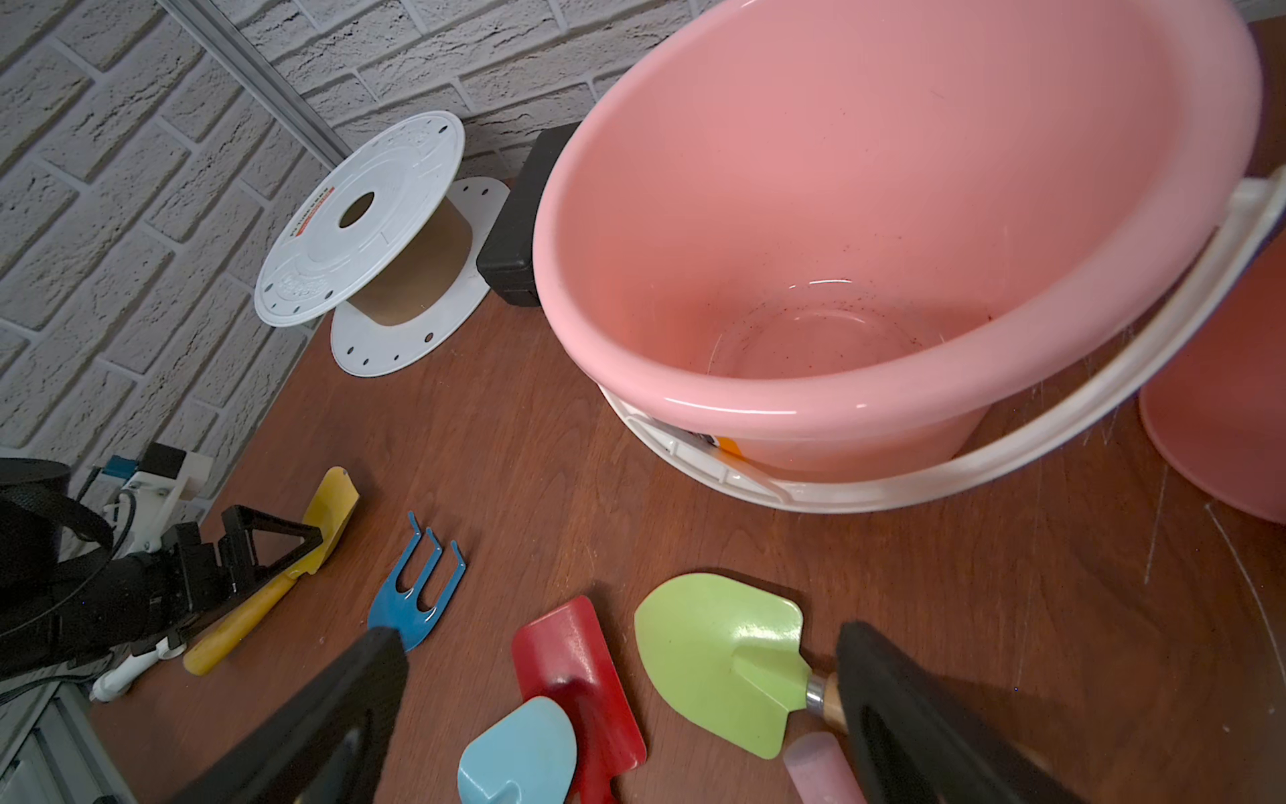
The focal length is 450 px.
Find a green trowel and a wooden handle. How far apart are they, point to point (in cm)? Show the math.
Green trowel: pixel (717, 632), depth ≈ 26.2 cm
Wooden handle: pixel (225, 643), depth ≈ 42.7 cm
Gap in the image plane ≈ 44.1 cm
Depth gap = 42.7 - 26.2 = 16.5 cm
Distance = sqrt(gap in the image plane^2 + depth gap^2) = sqrt(44.1^2 + 16.5^2) = 47.1 cm
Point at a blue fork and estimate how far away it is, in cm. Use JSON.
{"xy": [395, 610], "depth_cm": 37.4}
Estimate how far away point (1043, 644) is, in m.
0.207
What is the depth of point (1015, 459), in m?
0.131
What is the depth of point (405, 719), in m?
0.332
